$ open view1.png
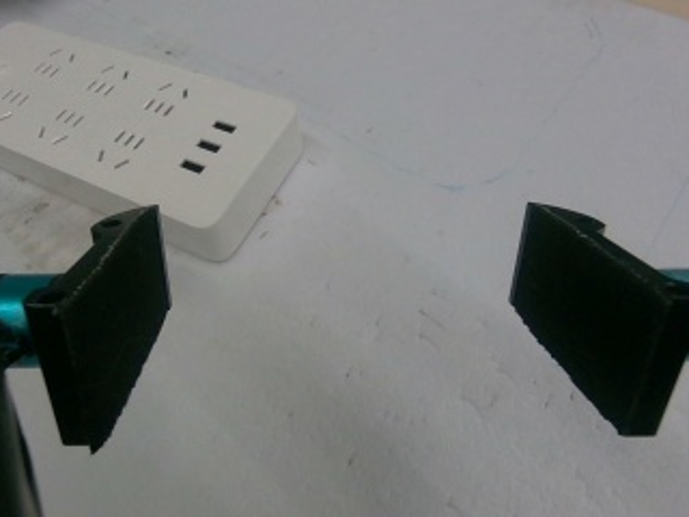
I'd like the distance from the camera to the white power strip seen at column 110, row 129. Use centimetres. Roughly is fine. 23 cm
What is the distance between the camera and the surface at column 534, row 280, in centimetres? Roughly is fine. 11 cm
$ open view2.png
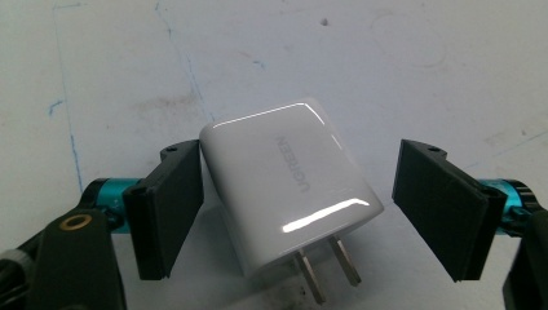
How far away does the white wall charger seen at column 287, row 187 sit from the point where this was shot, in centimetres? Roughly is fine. 8 cm
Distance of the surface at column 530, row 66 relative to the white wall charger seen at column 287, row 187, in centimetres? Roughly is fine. 20 cm
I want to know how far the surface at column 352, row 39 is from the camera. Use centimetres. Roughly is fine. 17 cm
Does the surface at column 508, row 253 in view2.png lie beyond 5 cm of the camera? yep
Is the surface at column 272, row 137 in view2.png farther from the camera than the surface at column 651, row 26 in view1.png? nope
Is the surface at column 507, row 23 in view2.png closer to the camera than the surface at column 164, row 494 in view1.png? nope
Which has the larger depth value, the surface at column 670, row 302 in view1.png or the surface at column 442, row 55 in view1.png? the surface at column 442, row 55 in view1.png
